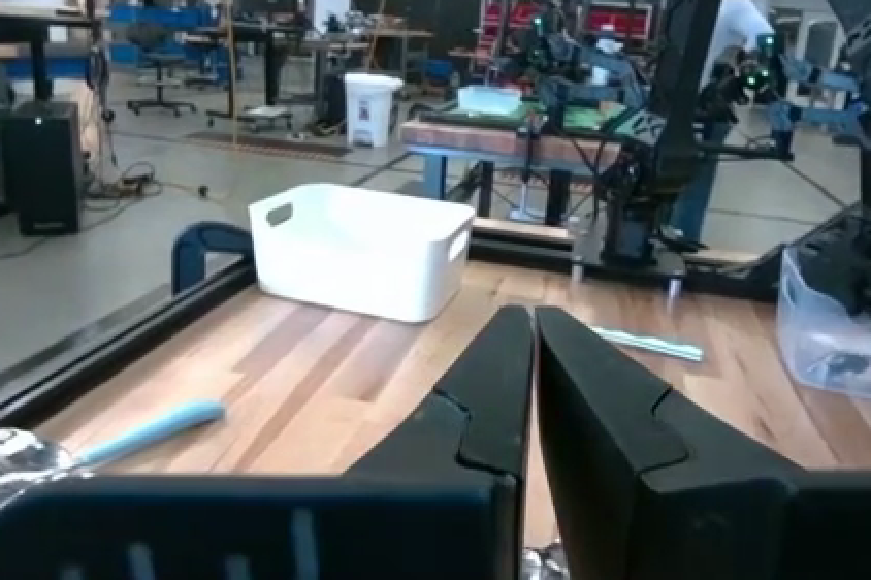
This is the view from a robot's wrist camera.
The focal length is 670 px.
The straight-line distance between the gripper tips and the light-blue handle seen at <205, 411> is 38 centimeters.
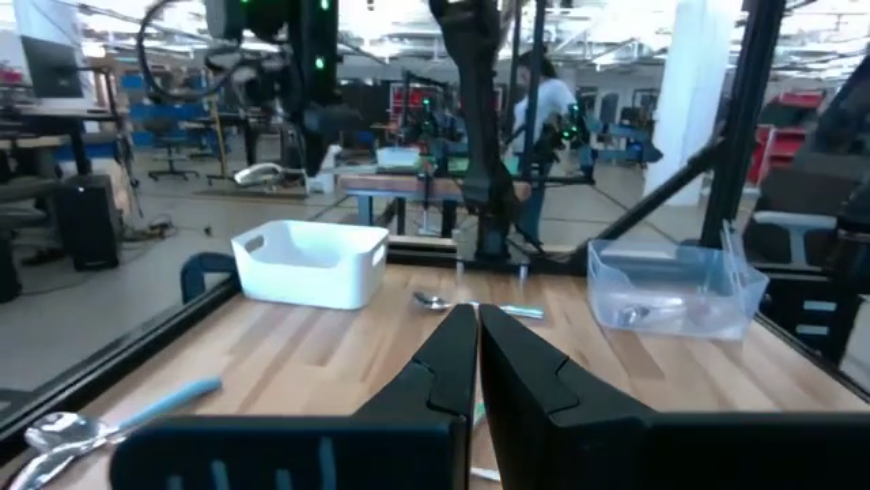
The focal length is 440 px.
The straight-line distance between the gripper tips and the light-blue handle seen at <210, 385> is 38 centimeters.
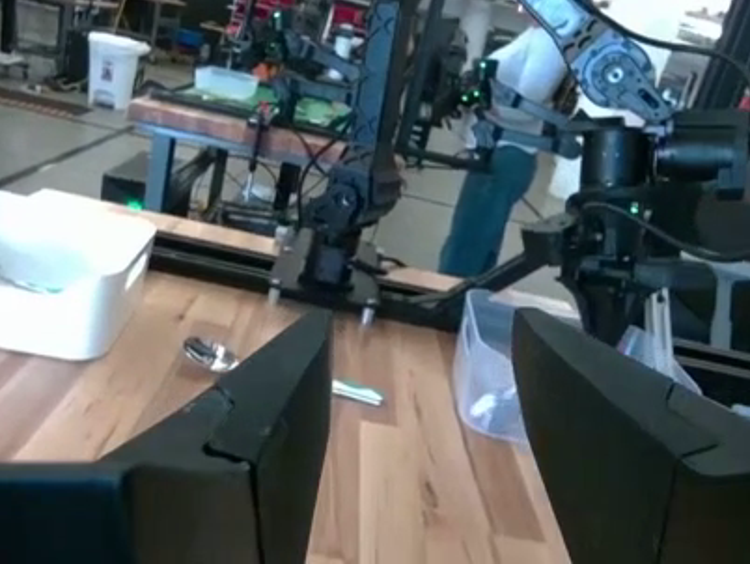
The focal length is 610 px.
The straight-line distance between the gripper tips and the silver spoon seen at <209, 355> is 44 centimeters.
